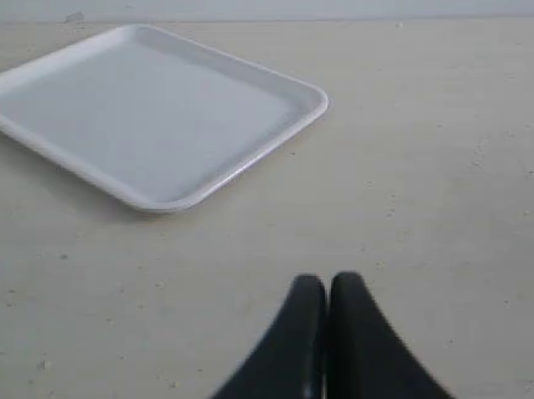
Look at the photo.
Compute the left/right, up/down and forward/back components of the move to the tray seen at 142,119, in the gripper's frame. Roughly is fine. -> left 15 cm, down 8 cm, forward 37 cm
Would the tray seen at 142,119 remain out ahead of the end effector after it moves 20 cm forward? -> yep
